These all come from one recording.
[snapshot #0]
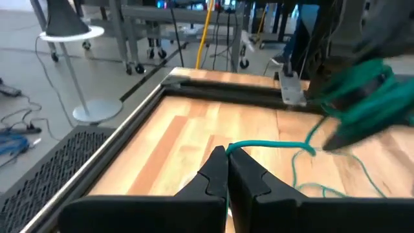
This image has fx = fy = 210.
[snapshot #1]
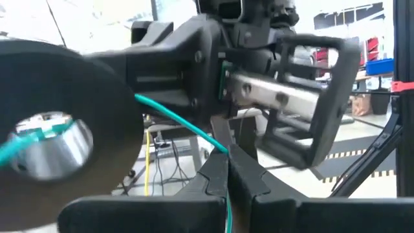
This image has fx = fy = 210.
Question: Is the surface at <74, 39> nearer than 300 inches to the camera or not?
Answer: yes

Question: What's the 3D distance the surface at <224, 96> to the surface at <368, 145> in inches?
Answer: 123.2 inches

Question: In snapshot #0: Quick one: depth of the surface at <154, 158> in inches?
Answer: 13.8 inches

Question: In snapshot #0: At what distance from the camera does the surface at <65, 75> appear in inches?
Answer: 93.3 inches

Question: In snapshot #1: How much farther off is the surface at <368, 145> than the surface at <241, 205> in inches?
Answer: 97.0 inches

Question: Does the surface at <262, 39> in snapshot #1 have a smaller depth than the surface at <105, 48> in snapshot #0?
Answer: yes

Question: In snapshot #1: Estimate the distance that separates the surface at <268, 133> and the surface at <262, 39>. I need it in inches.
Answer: 2.4 inches

